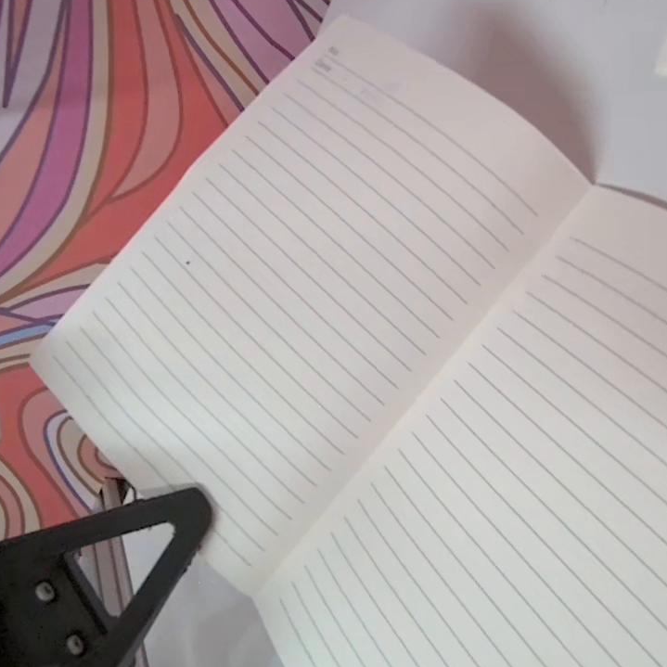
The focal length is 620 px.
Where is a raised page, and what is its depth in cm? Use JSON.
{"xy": [315, 246], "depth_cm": 26.9}
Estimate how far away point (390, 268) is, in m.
0.262
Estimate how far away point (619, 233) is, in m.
0.222
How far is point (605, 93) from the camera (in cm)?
24.3
